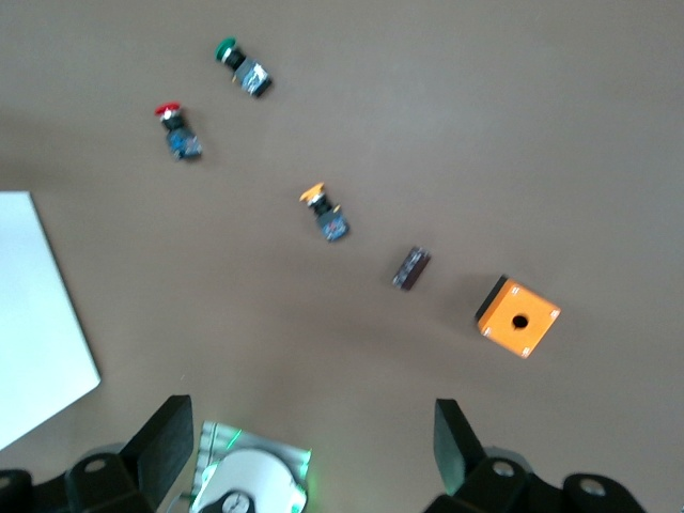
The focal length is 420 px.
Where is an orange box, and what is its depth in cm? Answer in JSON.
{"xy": [514, 317], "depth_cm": 55.8}
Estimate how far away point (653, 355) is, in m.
0.591
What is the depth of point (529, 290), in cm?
59.8
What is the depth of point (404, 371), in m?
0.652
